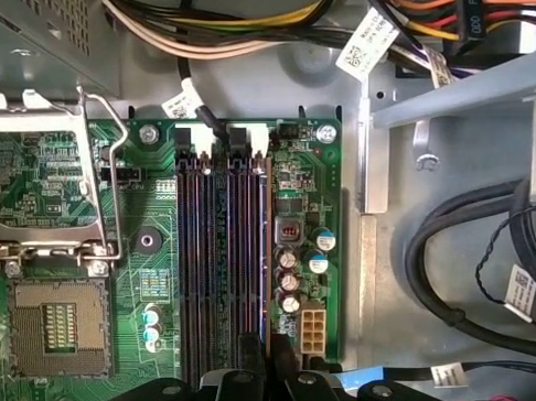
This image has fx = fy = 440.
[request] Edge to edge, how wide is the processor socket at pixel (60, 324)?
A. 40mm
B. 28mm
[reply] A.
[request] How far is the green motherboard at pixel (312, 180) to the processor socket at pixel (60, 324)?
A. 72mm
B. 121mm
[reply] B.
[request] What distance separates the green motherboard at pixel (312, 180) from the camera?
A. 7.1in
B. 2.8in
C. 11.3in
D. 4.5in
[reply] A.
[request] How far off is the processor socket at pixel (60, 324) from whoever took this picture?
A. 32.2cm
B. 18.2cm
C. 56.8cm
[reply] B.
